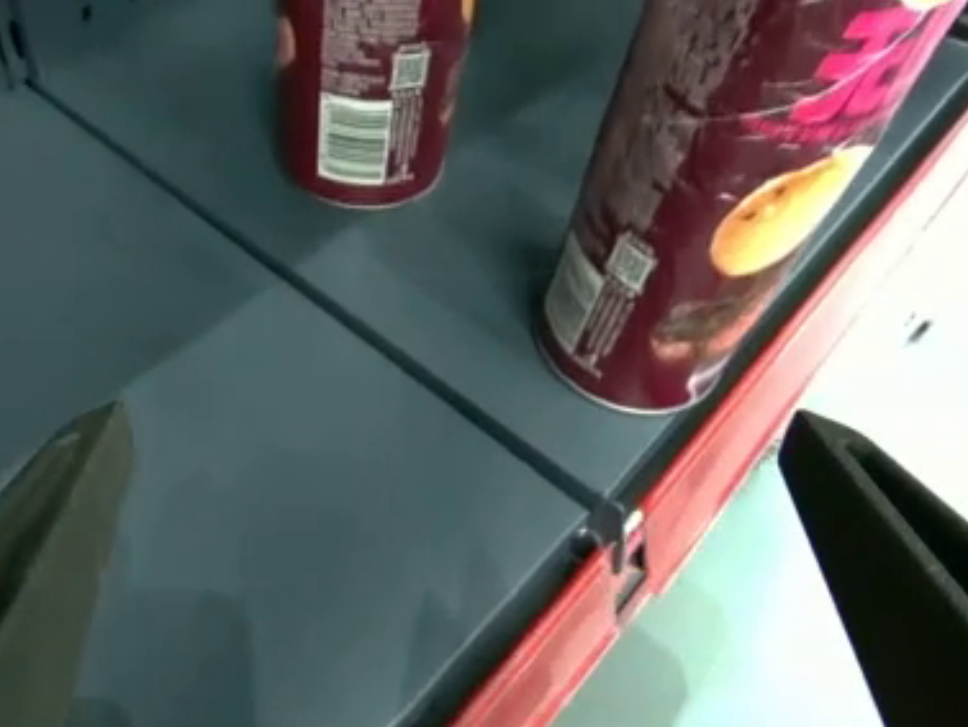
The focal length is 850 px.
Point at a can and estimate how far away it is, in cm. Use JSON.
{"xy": [769, 78], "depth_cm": 18.9}
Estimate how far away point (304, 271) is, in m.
0.303
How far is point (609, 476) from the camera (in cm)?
26.7
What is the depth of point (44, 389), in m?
0.264
